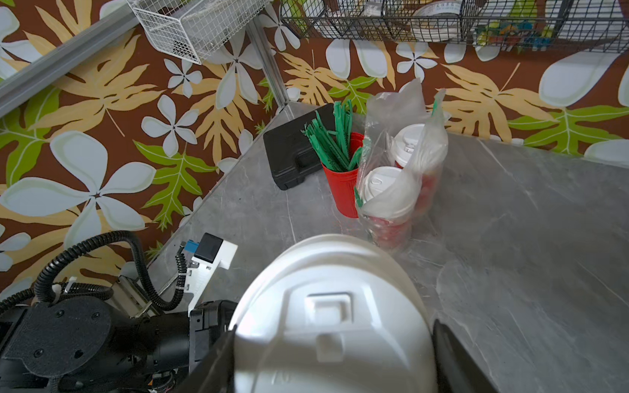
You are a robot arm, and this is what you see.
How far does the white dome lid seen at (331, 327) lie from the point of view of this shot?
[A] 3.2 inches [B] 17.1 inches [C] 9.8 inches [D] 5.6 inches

[A]

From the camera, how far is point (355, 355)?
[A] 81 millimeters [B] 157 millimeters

[A]

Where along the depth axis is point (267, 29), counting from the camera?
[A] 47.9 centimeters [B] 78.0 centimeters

[B]

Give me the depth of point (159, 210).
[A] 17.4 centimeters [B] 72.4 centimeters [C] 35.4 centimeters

[B]

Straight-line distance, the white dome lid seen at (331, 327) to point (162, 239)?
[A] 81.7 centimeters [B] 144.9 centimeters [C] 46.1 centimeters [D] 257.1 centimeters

[A]

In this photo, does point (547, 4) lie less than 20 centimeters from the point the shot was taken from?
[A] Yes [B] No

[B]

